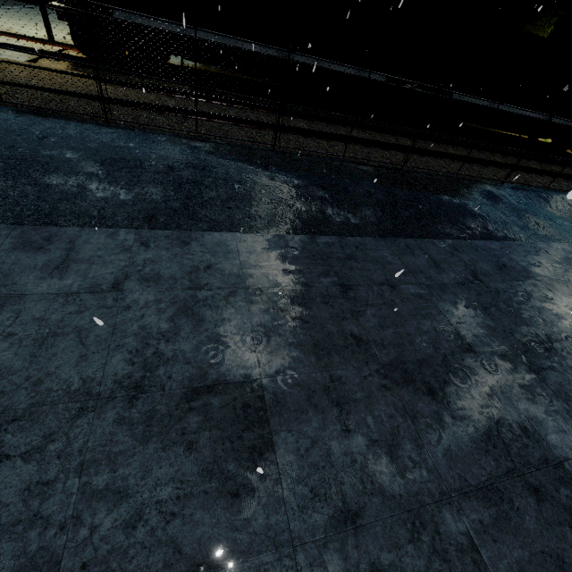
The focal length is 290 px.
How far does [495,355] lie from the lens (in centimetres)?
368

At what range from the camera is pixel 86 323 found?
9.35 feet

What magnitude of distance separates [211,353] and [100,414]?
1006 mm

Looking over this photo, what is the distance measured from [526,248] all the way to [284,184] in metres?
5.52

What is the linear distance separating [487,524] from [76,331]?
3.95 m

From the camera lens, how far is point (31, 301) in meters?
2.91

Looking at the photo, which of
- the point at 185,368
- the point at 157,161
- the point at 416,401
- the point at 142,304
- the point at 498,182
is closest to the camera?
the point at 185,368

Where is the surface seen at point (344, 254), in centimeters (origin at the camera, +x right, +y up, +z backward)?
(96, 52, -467)

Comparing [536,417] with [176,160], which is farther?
[176,160]

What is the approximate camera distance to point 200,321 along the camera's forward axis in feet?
10.3

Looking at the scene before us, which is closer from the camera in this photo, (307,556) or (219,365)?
(307,556)

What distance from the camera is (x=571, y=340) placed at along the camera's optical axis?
420 centimetres

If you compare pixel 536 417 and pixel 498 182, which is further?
pixel 498 182

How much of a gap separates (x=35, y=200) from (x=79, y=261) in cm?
236

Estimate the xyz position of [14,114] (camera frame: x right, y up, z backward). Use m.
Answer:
(-6.04, 3.81, -6.37)

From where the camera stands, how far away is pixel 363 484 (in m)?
2.31

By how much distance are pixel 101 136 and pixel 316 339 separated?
6.81 metres

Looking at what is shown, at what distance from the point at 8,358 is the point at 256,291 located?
2.41 metres

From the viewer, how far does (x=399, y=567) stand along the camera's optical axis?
199cm

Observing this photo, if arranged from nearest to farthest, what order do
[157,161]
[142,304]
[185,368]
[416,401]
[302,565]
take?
1. [302,565]
2. [185,368]
3. [416,401]
4. [142,304]
5. [157,161]

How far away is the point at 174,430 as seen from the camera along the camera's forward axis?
2.32 metres

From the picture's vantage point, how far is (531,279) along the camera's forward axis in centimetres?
530

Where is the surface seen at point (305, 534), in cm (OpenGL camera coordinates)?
(14, -175, -201)
